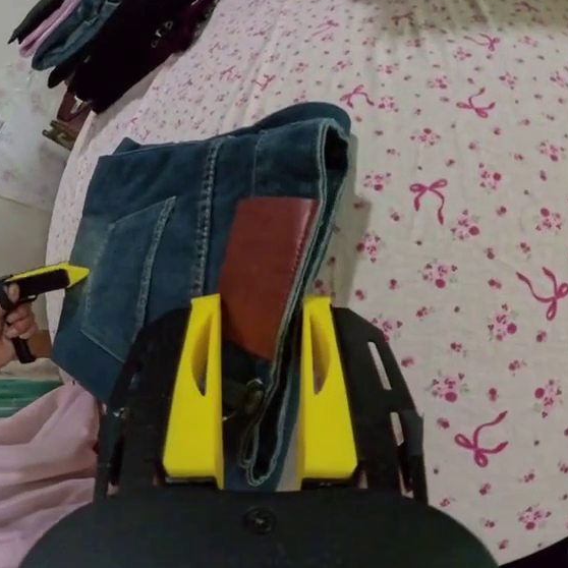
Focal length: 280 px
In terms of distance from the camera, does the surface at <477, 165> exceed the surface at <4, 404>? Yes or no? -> No
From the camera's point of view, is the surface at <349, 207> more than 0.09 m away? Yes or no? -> Yes
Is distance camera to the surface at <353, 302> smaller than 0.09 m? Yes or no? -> No
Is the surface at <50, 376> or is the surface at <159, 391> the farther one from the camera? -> The surface at <50, 376>, I'd say.
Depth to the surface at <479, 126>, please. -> I'd estimate 0.169 m.
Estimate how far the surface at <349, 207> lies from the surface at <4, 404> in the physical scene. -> I'd say 1.068 m.
